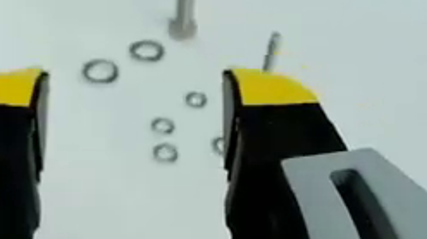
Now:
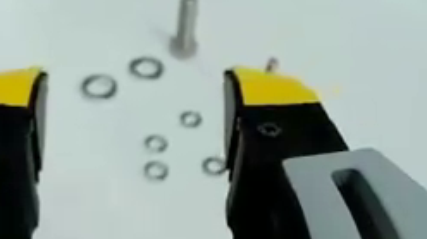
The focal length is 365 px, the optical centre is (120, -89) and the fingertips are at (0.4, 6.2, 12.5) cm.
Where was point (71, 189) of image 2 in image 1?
[74, 175]
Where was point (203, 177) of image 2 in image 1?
[212, 157]
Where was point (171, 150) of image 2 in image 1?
[178, 131]
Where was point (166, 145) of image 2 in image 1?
[172, 127]
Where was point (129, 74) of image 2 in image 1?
[130, 58]
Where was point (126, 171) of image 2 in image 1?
[130, 154]
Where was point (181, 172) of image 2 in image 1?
[188, 154]
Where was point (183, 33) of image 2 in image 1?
[182, 15]
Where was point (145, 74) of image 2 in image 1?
[145, 57]
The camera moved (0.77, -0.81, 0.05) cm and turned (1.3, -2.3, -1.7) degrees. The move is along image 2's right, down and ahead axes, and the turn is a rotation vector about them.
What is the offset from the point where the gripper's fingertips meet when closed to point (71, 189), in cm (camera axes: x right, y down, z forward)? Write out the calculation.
Same point in image 1: (74, 175)
Lens distortion: too large to triangulate
Depth ≈ 20.1 cm
Right of the camera ≈ -3.5 cm
Down from the camera ≈ 19.7 cm
From the fingertips = (right, down, depth) − fingertips = (-3.5, 19.7, 20.1) − (0.4, 6.2, 12.5) = (-3.9, 13.5, 7.6) cm
Is that point where the fingertips would close? no
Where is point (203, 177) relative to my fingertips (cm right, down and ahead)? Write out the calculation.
Same point in image 1: (212, 157)
Lens distortion: too large to triangulate
Depth ≈ 21.1 cm
Right of the camera ≈ 6.1 cm
Down from the camera ≈ 19.6 cm
From the fingertips = (right, down, depth) − fingertips = (6.1, 19.6, 21.1) − (0.4, 6.2, 12.5) = (5.7, 13.4, 8.6) cm
Is that point where the fingertips would close? no
